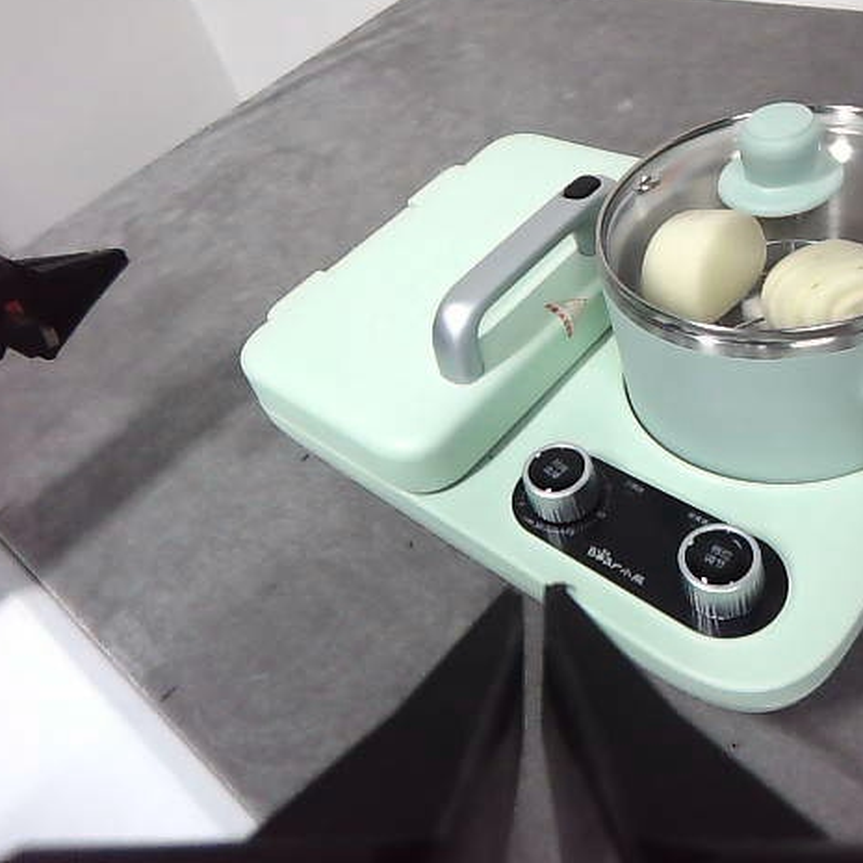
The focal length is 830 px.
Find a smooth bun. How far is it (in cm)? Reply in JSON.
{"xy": [700, 262], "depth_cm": 38.1}
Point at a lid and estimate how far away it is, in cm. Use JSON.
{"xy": [795, 195], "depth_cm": 33.5}
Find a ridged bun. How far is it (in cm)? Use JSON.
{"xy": [830, 284], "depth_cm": 35.5}
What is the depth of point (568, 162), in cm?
52.8
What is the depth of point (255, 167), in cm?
80.8
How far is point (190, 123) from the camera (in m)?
1.532
